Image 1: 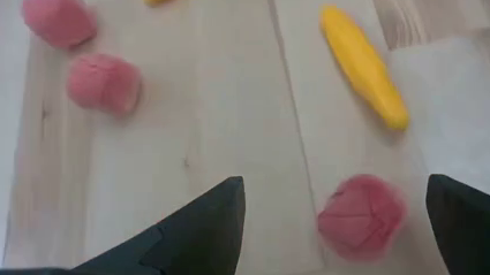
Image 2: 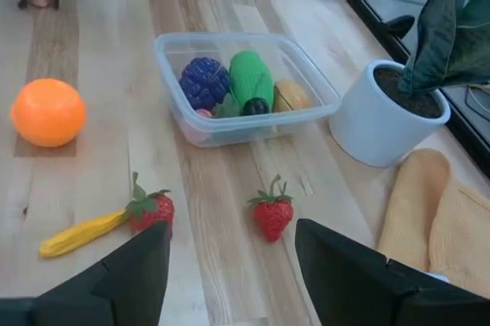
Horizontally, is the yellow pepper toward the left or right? left
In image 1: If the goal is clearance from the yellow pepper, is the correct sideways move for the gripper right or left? left
